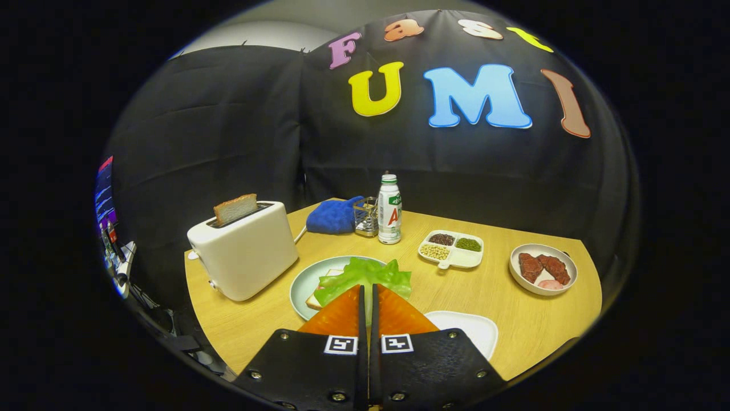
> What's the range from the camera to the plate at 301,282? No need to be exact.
34 centimetres
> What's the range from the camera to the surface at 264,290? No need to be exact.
33 centimetres
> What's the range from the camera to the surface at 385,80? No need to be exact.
59 centimetres
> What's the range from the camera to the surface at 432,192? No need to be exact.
65 centimetres
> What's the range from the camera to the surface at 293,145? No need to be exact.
103 centimetres
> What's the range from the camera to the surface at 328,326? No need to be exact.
8 centimetres
